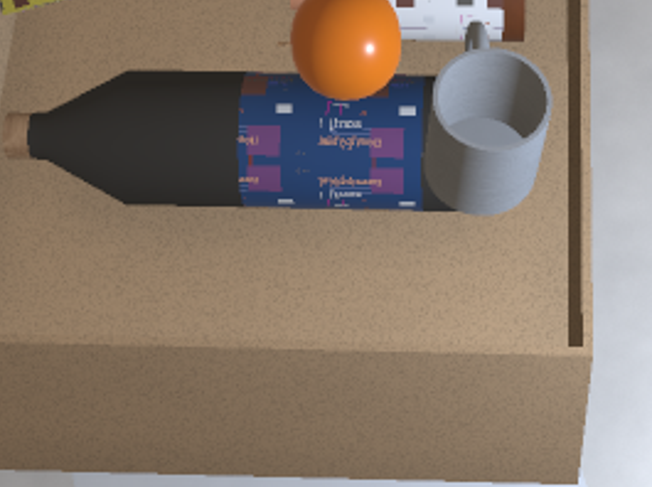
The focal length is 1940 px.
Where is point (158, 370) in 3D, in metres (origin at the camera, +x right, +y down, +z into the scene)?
(-0.092, 0.070, 1.071)

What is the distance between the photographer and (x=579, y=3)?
115.6cm

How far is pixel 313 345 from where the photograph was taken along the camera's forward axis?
1.04 metres

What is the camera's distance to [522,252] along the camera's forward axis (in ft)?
4.11

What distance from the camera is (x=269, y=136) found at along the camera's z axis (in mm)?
1213

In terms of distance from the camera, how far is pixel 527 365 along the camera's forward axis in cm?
103.9

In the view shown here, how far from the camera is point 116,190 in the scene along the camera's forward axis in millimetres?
1241

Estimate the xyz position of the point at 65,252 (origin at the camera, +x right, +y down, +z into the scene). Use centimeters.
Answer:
(-17.0, 0.6, 127.6)

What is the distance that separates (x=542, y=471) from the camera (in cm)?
115.7

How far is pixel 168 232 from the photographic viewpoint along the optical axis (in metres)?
1.28

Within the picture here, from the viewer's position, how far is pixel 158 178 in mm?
1229
